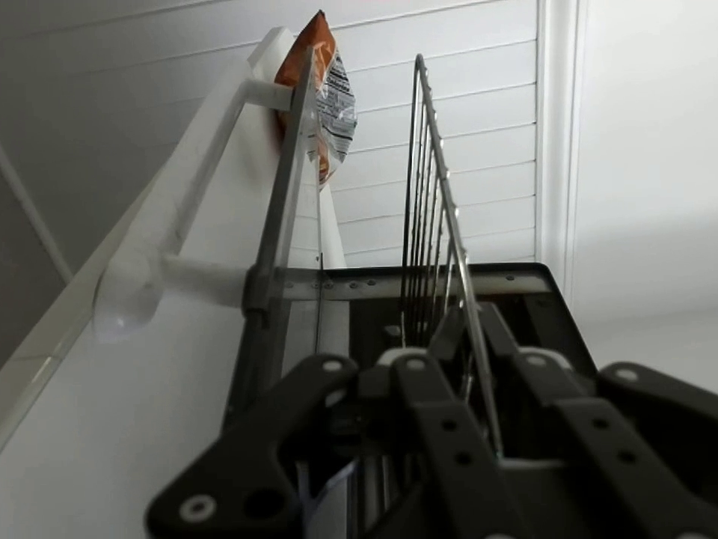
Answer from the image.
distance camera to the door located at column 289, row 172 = 20.4 centimeters.
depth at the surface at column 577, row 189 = 117.8 centimeters.
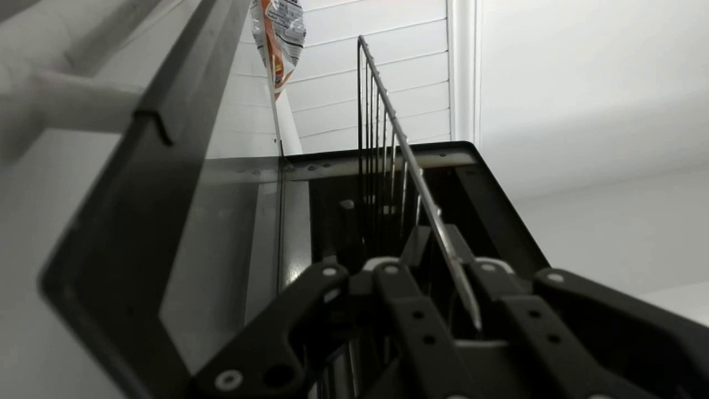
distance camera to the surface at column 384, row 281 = 11.8 centimeters.
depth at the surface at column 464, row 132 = 119.7 centimeters.
